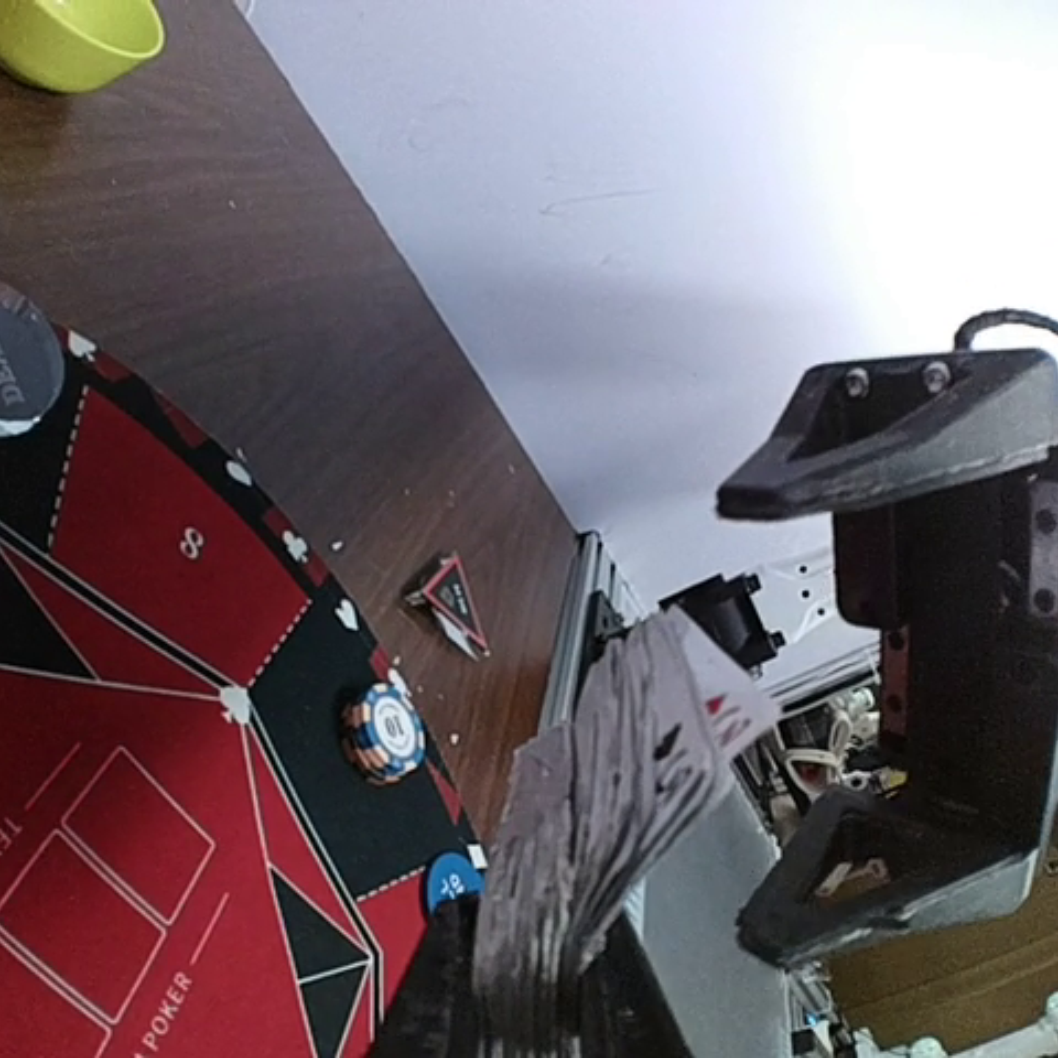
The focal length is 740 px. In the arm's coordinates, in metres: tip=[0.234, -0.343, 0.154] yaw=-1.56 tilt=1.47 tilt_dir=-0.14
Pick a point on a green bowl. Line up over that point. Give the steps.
Green bowl: at (65, 45)
Where the gripper would land: (64, 1006)
Gap right in the image ≈ -0.240 m
Gap up in the image ≈ 0.272 m
Image right, in the arm's axes = (cos(yaw), sin(yaw)) = (cos(-1.56), sin(-1.56)) = (0.011, -1.000)
Image up, in the arm's axes = (-sin(yaw), cos(yaw)) = (1.000, 0.011)
Move = gap right × image right + gap up × image up = -0.240 × (0.011, -1.000) + 0.272 × (1.000, 0.011) = (0.269, 0.243) m
Target = tip + move = (0.234, -0.343) + (0.269, 0.243) = (0.503, -0.100) m
Length of the move = √(0.269² + 0.243²) = 0.363 m
Lined up before the move (within 0.02 m)? 0.363 ≥ 0.02, so no
